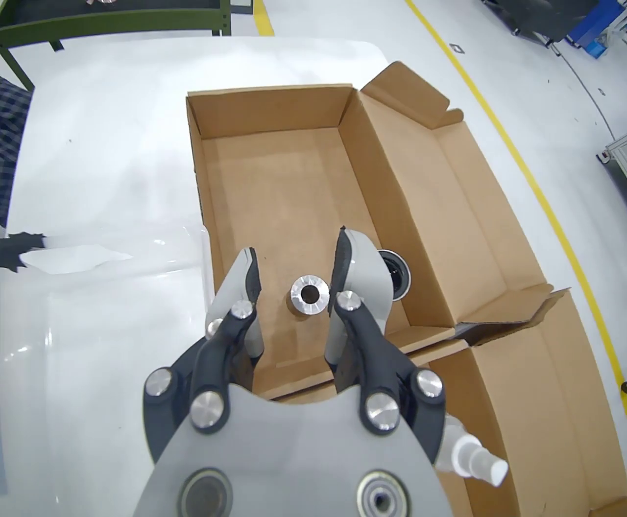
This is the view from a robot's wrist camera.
Operator: Pixel column 525, row 70 — depth in inches?
Robot: 76.9
Operator: Pixel column 338, row 115 — depth in inches?
Robot: 13.2
Operator: Pixel column 77, row 426 — depth in inches?
Robot: 8.1
